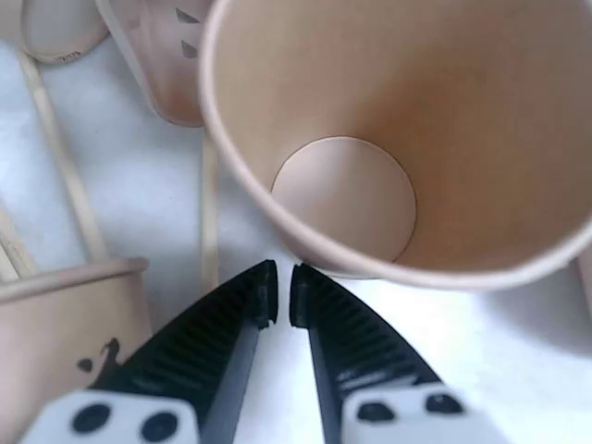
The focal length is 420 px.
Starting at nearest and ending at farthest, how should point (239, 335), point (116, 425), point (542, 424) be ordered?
point (116, 425) → point (239, 335) → point (542, 424)

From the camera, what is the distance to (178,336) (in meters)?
0.098

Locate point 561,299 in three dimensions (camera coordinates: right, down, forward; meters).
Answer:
(0.092, 0.029, 0.144)

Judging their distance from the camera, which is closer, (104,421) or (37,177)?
(104,421)

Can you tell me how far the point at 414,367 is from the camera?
8.9 cm

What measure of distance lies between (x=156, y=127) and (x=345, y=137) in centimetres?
7.2

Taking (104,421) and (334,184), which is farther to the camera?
(334,184)

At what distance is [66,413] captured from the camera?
0.073m

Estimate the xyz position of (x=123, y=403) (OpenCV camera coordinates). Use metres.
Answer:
(-0.030, 0.034, 0.076)

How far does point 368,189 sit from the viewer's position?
159 mm

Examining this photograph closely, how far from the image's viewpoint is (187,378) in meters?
0.087

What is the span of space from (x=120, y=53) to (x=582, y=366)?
0.202 meters

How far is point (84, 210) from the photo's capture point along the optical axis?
15.1 cm

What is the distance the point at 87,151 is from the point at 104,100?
0.023 m

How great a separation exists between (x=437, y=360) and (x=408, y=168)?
0.224ft

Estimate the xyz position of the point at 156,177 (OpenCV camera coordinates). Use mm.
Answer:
(-50, -14, 156)

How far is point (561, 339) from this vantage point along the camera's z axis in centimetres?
14.1

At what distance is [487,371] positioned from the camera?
0.468 ft

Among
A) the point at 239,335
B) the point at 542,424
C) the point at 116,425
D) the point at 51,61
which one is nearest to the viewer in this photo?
the point at 116,425

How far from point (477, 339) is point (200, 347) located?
0.099 m

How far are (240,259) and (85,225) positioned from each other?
0.184 ft

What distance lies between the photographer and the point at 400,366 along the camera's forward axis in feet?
0.293

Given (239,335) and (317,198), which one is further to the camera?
(317,198)
